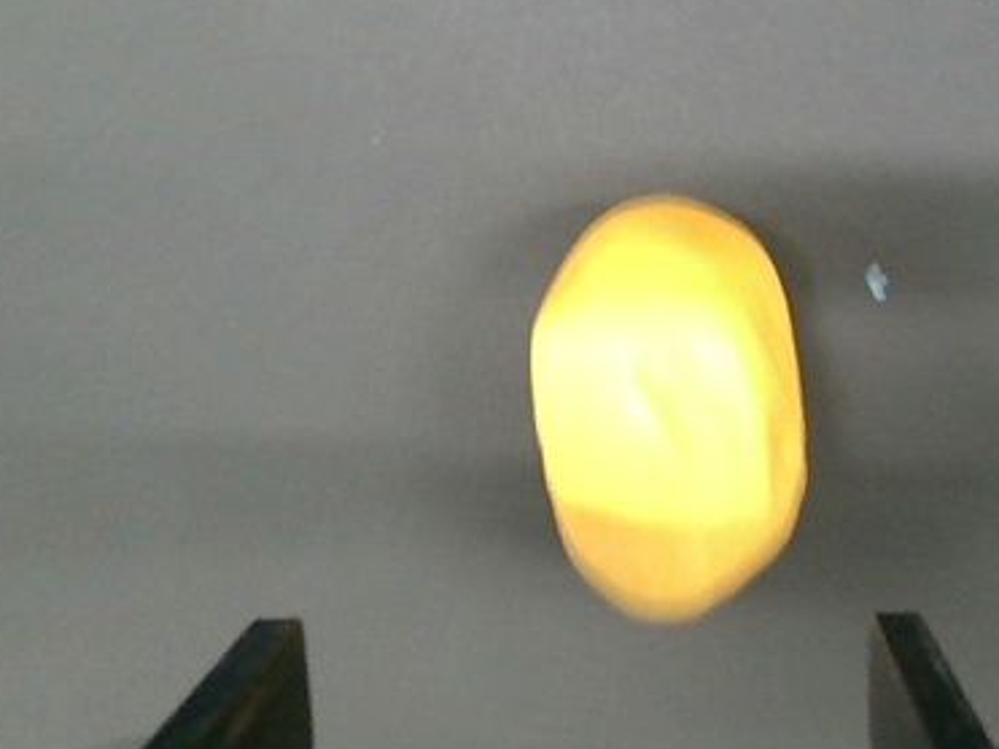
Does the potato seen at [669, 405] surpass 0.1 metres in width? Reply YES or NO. NO
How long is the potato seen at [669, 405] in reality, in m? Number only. 0.095
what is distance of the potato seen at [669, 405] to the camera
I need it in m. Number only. 0.213
